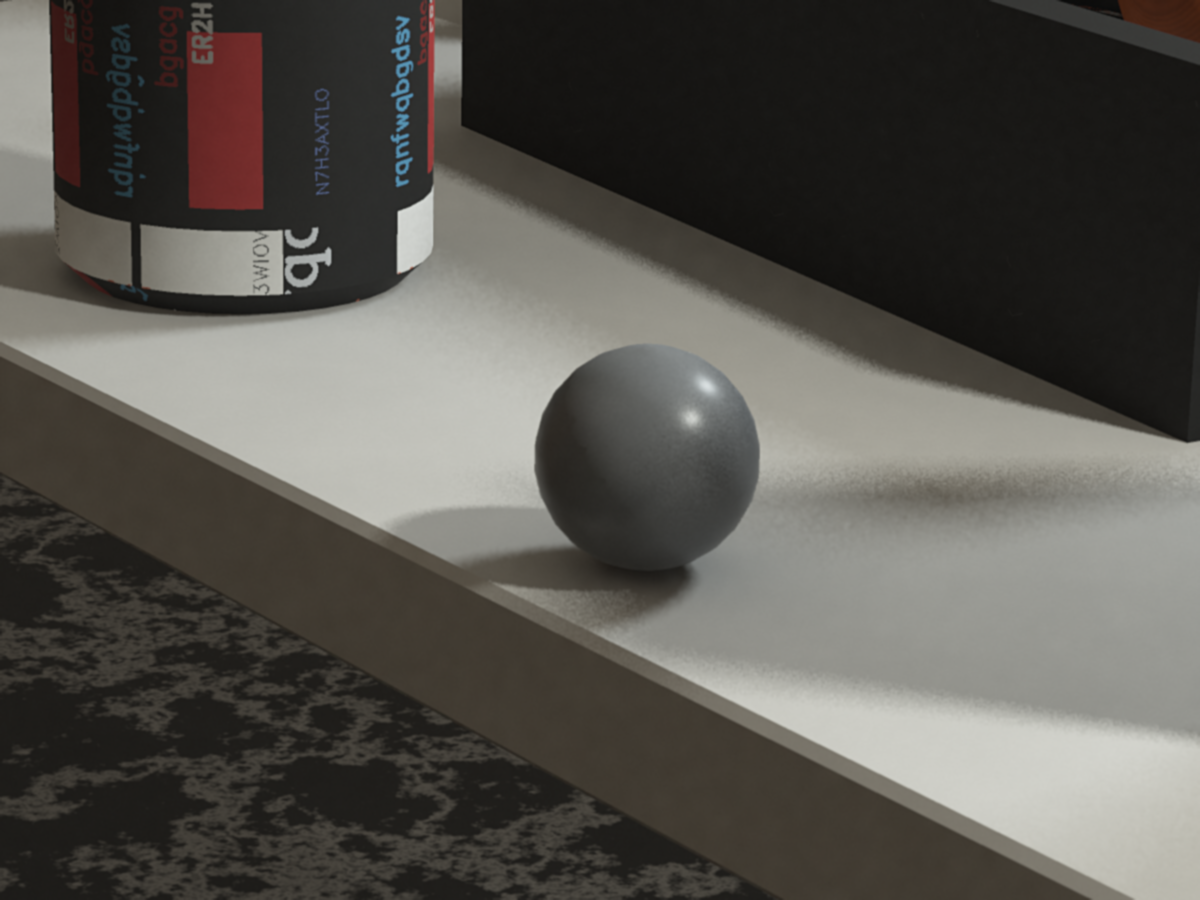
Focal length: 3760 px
<question>What is the depth value of the spot at <941, 89>?</question>
<answer>Depth: 80 centimeters.</answer>
<question>is the camera less than 30 centimeters away from the ball at <647, 457>
Return a boolean.</question>
<answer>false</answer>
<question>I need the actual distance from the spot at <180, 818> to the ball at <647, 457>, not the on-screen one.</question>
<answer>About 183 centimeters, straight-line.</answer>
